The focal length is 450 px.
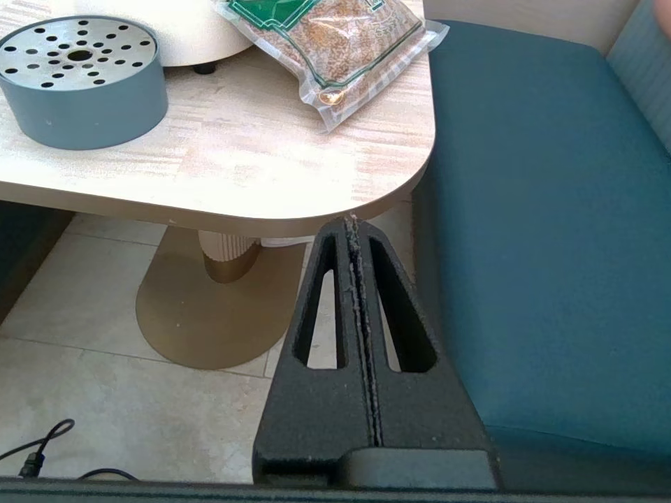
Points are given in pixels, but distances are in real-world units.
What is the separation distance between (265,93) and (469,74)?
852mm

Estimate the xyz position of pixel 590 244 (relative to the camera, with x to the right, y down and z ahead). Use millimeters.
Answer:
(422, -11, 771)

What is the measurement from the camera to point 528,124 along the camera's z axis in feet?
3.25

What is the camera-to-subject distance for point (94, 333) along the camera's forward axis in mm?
1028

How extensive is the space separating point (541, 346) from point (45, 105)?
62.9cm

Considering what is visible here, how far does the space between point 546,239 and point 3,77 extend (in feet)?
2.47

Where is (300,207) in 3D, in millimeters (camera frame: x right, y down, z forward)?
(-25, -31, 319)

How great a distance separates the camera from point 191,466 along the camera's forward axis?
883mm

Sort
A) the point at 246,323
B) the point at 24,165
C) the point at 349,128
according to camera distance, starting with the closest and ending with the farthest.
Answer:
the point at 24,165 → the point at 349,128 → the point at 246,323

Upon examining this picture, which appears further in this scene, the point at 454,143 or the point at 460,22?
the point at 460,22

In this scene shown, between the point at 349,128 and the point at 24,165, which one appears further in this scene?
the point at 349,128

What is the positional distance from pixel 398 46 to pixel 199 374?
83.4cm

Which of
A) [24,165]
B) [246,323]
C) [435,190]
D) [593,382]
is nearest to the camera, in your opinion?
[24,165]

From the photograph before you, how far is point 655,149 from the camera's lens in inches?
38.55

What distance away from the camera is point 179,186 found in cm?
31.9

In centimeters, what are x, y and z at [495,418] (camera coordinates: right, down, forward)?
(19.6, 20.6, 56.2)

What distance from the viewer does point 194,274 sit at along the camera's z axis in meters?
1.21

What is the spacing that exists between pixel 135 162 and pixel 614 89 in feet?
3.92

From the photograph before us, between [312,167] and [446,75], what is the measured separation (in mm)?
878

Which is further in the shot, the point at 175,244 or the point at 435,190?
the point at 175,244

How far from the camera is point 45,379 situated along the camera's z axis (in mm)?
945

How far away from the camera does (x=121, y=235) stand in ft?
3.99

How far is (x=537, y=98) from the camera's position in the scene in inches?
41.93
